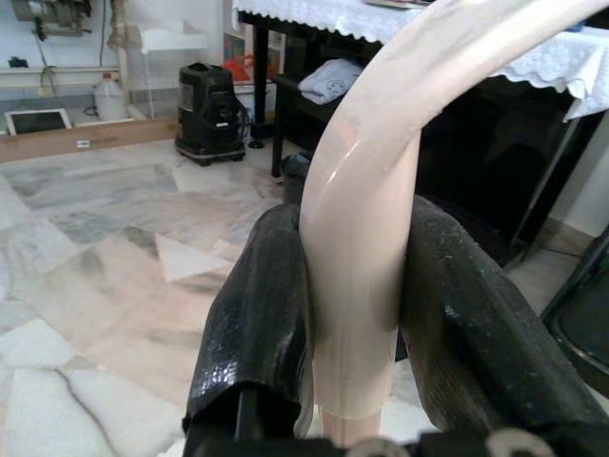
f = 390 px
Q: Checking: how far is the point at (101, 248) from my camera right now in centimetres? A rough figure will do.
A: Approx. 123 cm
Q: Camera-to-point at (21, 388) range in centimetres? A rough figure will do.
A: Approx. 83 cm
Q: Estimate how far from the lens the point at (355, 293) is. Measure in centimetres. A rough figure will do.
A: Approx. 7 cm
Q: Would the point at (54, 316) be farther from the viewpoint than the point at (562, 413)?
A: Yes
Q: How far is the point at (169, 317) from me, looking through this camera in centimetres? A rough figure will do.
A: Approx. 102 cm
